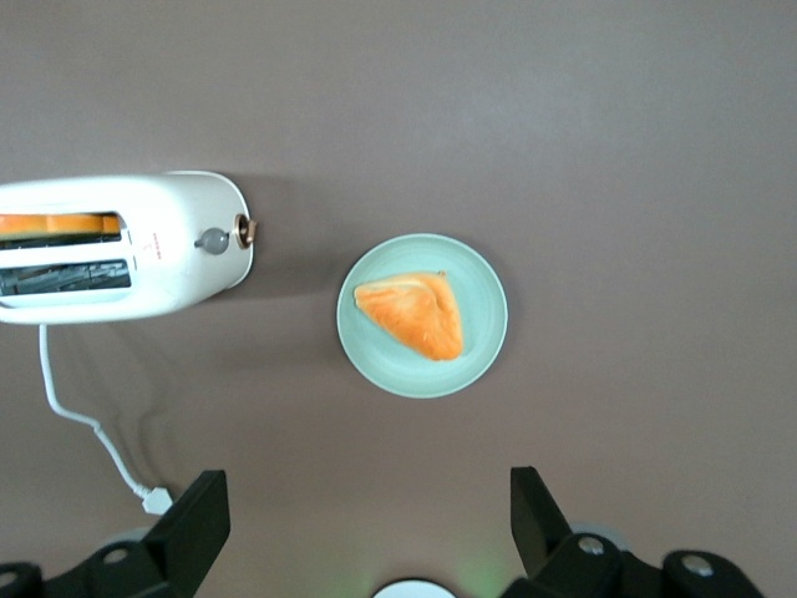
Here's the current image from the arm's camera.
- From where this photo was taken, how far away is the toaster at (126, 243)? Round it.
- Maybe 42 cm.
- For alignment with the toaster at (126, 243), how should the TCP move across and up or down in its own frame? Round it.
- The offset is 23 cm left and 7 cm up.
